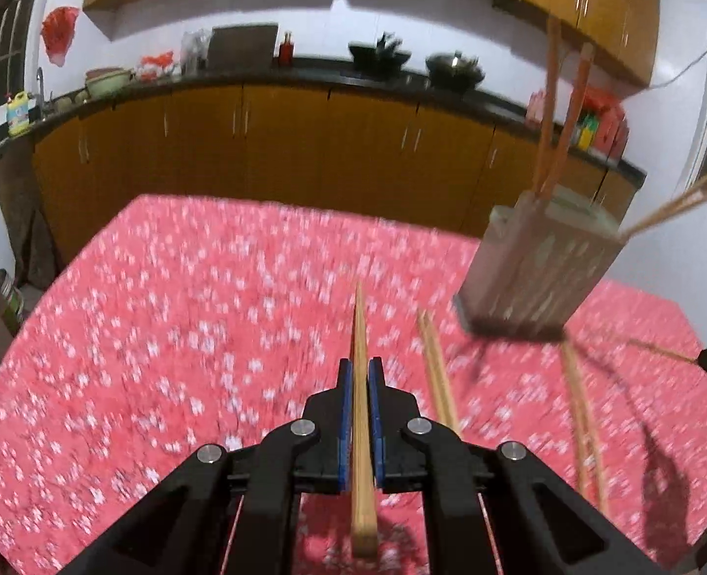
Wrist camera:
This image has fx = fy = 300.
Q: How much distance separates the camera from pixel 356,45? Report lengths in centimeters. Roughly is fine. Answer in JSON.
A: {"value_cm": 111}
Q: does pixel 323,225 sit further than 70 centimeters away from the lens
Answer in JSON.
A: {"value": false}
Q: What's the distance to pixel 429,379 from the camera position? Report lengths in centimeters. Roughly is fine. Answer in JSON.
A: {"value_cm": 23}
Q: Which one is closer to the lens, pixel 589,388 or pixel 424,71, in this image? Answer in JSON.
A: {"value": "pixel 589,388"}
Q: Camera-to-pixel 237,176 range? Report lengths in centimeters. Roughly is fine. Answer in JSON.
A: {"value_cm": 131}
